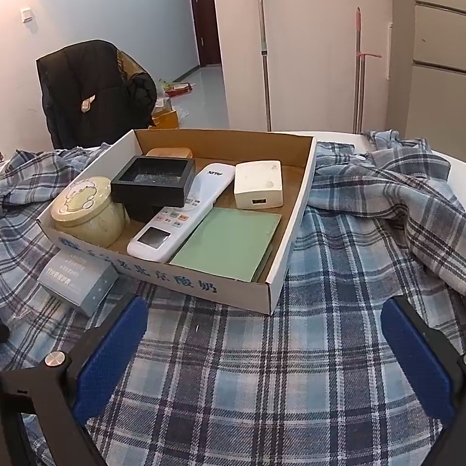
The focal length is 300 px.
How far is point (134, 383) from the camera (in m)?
0.158
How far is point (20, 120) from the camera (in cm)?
138.2
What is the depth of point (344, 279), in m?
0.213
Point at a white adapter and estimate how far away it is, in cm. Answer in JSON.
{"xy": [258, 184], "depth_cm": 27.2}
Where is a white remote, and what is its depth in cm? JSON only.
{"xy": [176, 222], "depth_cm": 24.9}
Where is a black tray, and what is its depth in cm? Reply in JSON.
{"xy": [153, 181], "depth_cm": 25.6}
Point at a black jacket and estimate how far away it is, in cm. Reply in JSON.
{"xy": [94, 94], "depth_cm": 122.1}
